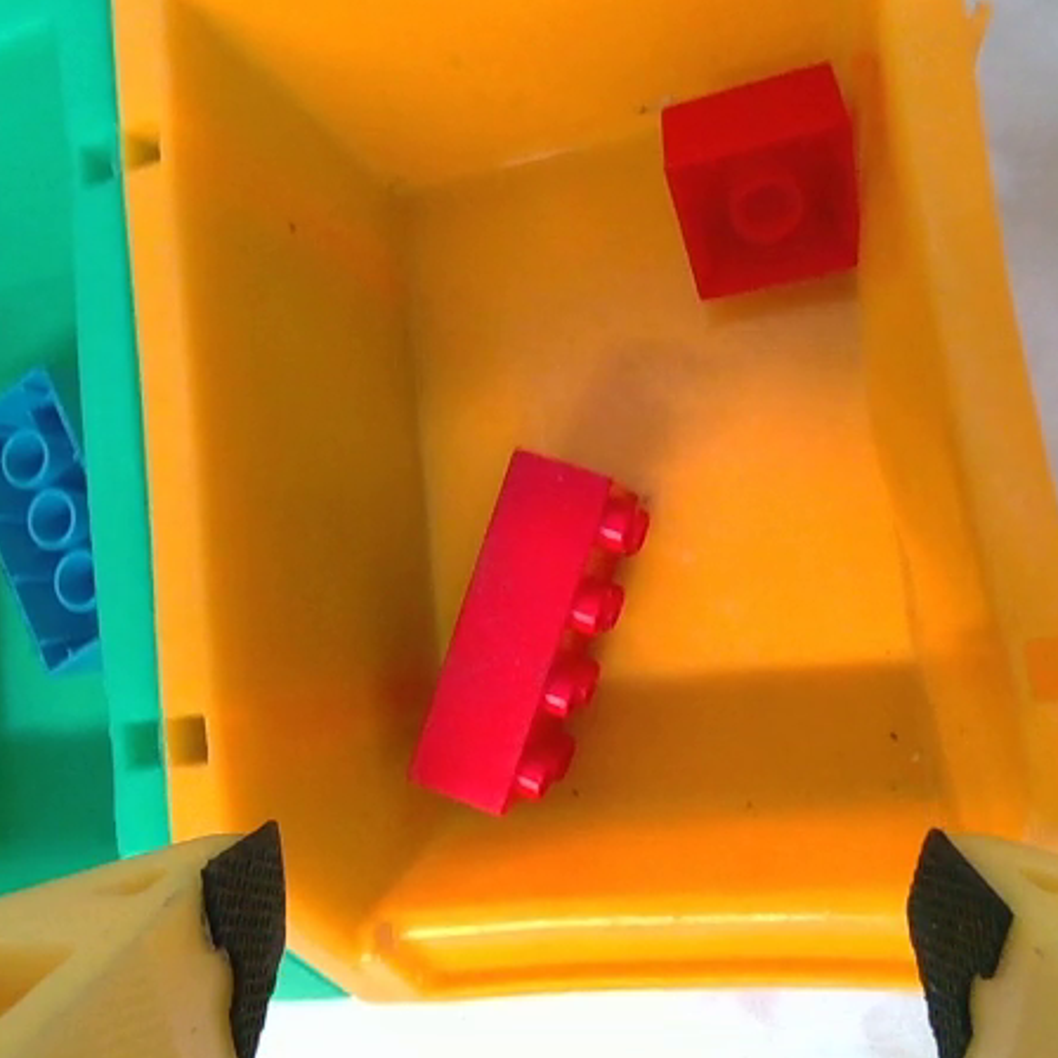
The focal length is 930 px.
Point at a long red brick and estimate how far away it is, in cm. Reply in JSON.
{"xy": [520, 638], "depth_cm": 16.8}
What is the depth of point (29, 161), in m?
0.189
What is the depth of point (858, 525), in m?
0.186
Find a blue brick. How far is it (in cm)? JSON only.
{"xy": [34, 518], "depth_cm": 20.8}
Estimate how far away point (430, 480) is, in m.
0.208
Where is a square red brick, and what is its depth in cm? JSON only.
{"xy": [766, 183], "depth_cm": 16.6}
